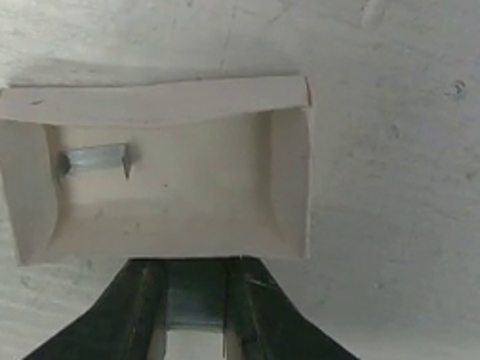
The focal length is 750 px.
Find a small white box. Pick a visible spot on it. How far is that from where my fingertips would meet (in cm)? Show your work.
Where the fingertips would meet: pixel (196, 269), depth ≈ 14.9 cm
Small white box: pixel (212, 181), depth ≈ 14.0 cm
Forward = object depth - fingertip depth = 14.0 - 14.9 = -0.9 cm
Right of the fingertips ≈ 0.3 cm
Down from the fingertips ≈ -1.7 cm
Distance = √(forward² + right² + down²) = √((-0.9)² + 0.3² + (-1.7)²) = 1.9 cm
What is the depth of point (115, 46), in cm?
12.8
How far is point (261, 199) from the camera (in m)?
0.142
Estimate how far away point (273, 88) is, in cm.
12.8
